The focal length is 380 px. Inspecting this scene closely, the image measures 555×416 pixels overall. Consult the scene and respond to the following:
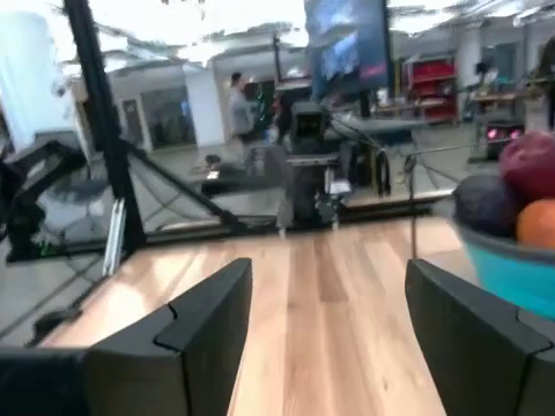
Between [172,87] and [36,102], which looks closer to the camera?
[36,102]

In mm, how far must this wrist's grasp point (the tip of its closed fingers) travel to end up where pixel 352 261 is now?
497

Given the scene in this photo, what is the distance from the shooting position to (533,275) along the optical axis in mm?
287

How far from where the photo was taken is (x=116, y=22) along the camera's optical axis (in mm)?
4185

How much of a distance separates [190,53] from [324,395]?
177.55 inches

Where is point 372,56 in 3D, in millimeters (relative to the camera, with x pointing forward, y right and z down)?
(1011, 260, -413)

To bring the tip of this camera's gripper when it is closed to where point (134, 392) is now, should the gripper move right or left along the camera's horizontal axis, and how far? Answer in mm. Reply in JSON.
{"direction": "left", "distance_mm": 33}

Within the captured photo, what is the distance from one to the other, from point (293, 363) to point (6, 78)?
445.5 centimetres

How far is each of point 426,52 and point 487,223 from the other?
465.3cm

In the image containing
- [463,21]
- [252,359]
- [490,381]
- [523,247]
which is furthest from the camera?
[463,21]

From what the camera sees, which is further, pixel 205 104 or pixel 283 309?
pixel 205 104

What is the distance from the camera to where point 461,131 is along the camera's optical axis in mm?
4483

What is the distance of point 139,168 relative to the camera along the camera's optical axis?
2.580 ft

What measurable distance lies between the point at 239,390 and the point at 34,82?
435.3cm

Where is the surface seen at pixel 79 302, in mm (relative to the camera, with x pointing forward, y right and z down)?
(592, -306, 146)

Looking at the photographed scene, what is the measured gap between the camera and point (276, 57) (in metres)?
4.33

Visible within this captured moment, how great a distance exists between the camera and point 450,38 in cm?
425.1

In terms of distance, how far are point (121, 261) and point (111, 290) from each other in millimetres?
133

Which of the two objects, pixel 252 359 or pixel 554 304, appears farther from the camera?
pixel 252 359

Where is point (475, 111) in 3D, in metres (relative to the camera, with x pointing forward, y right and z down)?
(4.390, 2.375, -1.155)

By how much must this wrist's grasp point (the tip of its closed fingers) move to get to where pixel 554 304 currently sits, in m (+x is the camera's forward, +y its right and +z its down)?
(0.185, 0.210, 0.060)

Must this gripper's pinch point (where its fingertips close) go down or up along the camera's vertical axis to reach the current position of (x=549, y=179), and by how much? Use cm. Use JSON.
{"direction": "up", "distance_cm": 4.4}

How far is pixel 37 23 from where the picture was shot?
3.73 meters

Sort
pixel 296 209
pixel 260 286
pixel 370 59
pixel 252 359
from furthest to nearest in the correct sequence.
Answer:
pixel 370 59
pixel 296 209
pixel 260 286
pixel 252 359

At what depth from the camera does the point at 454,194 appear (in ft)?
1.18

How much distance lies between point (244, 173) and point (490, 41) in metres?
4.38

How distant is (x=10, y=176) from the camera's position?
2.410 feet
